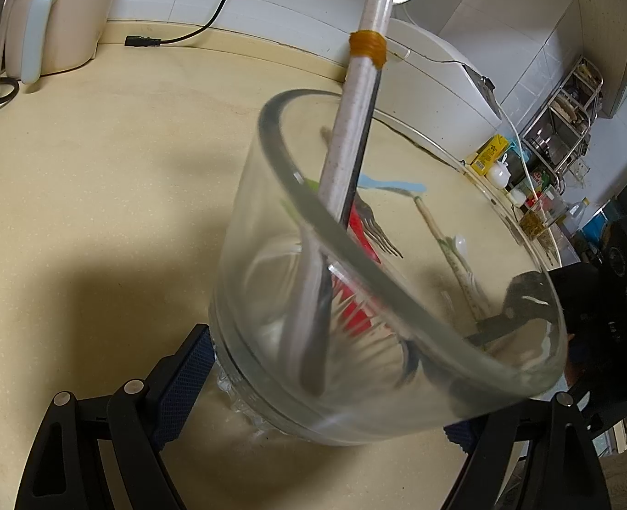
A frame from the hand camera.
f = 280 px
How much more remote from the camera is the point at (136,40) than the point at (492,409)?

Roughly 229 mm

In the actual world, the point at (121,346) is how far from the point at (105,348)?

Roughly 8 mm

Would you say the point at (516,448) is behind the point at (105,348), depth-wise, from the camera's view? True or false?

True

